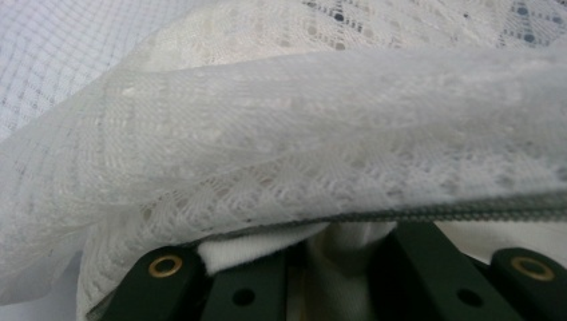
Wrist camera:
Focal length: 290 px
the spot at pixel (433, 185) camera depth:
50 millimeters.
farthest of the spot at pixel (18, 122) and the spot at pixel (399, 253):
The spot at pixel (18, 122).
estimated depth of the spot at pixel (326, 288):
73 millimeters.
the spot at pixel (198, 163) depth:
56 millimeters.
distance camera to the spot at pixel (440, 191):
50 millimeters.
